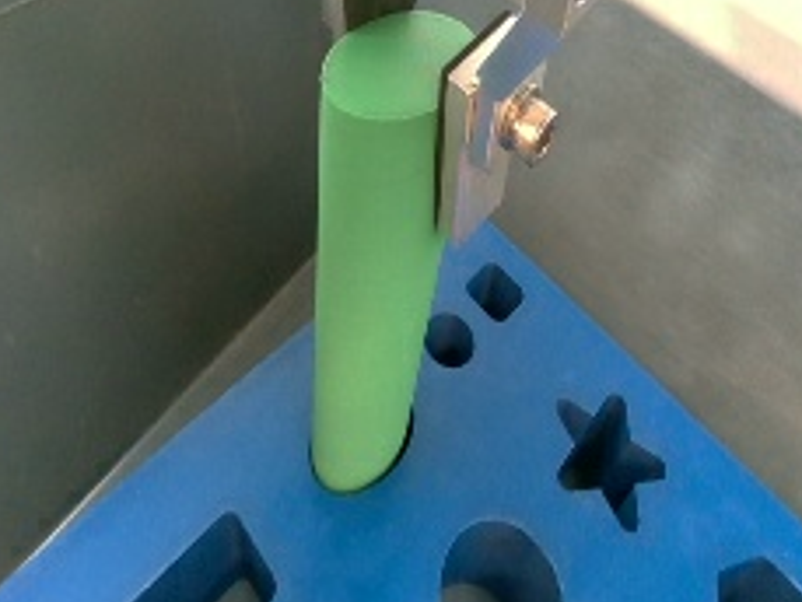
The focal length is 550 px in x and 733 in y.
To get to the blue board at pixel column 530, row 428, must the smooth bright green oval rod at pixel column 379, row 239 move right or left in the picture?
right
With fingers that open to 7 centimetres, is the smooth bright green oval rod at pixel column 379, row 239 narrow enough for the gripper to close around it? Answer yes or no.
Yes
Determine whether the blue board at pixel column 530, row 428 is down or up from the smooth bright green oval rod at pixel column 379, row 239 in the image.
down
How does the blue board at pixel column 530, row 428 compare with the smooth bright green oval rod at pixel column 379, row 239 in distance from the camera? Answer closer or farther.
farther
